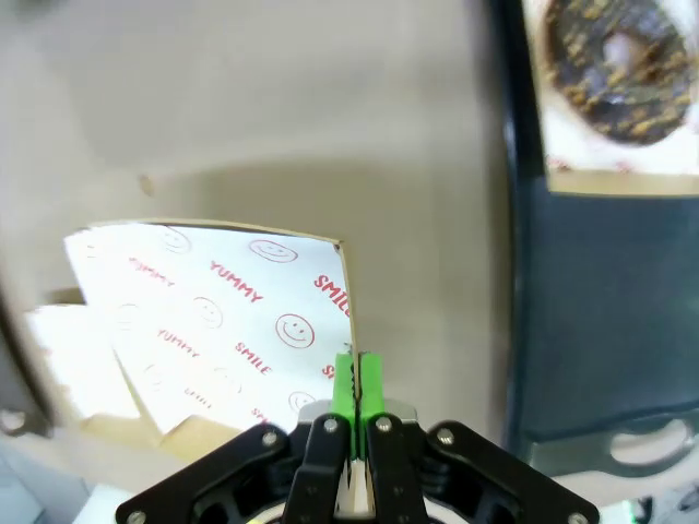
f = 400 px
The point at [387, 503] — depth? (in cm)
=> About 7.2 cm.
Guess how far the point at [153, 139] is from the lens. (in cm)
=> About 22.8 cm.
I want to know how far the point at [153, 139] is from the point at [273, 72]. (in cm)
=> About 9.3 cm.
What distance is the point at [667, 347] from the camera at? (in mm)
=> About 224 mm.
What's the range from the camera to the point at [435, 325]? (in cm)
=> About 24.9 cm.
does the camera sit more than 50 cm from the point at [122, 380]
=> No.
